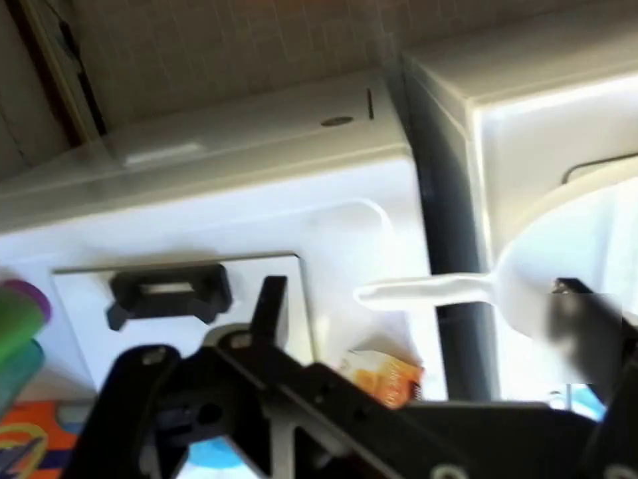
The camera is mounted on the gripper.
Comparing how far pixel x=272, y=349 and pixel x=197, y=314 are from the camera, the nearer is pixel x=272, y=349.
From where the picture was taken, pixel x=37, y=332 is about 67.4 cm away.
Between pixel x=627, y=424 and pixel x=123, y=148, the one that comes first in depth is pixel x=627, y=424.
